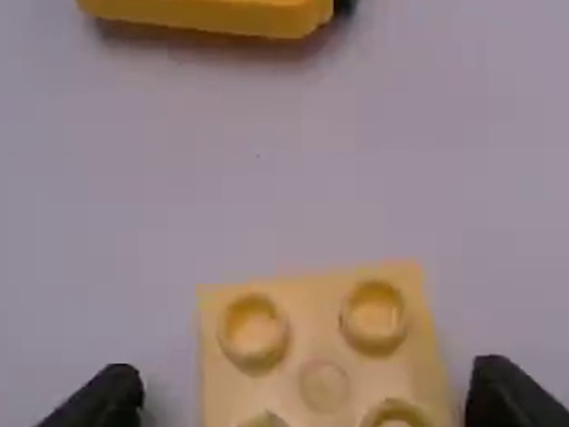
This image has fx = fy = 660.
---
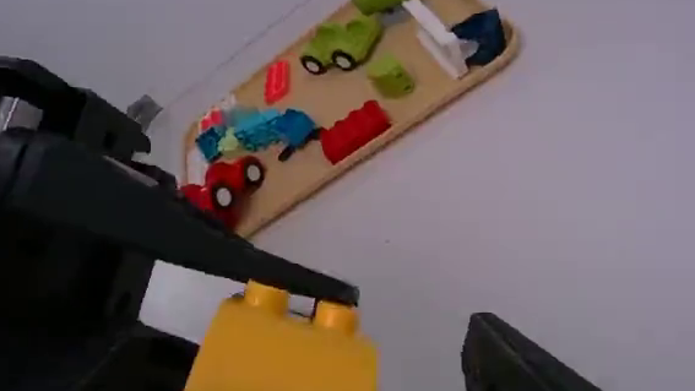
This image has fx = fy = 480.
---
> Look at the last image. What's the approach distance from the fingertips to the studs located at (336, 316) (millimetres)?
5
